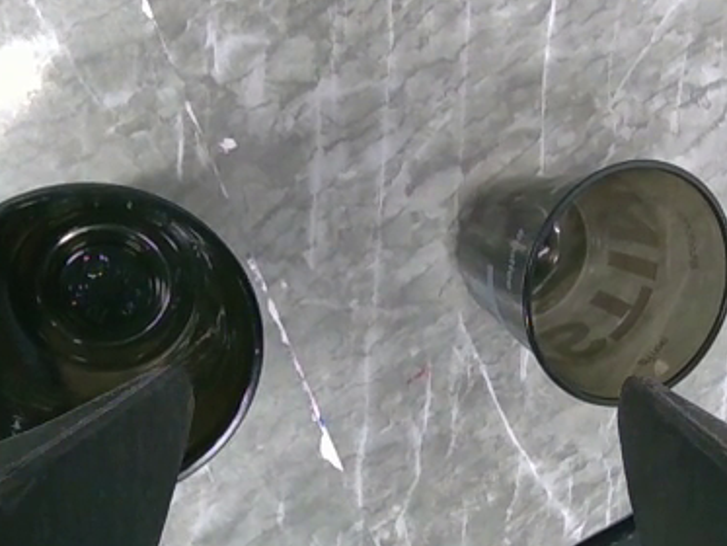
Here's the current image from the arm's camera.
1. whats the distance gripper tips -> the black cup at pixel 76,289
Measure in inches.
The gap is 7.1 inches.
